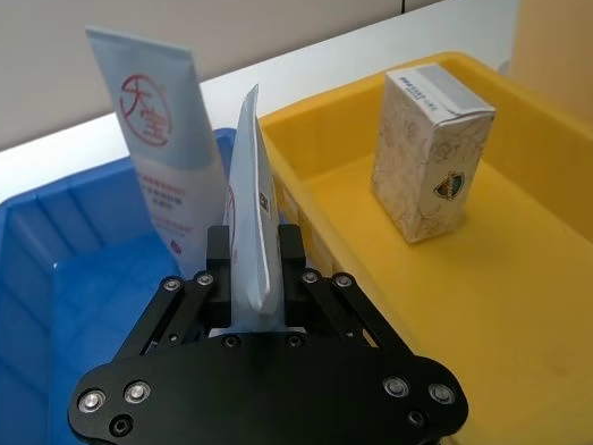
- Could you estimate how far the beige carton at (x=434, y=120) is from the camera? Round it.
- 22 cm.
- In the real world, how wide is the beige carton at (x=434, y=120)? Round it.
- 6 cm.
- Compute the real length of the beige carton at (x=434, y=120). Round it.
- 11 cm.
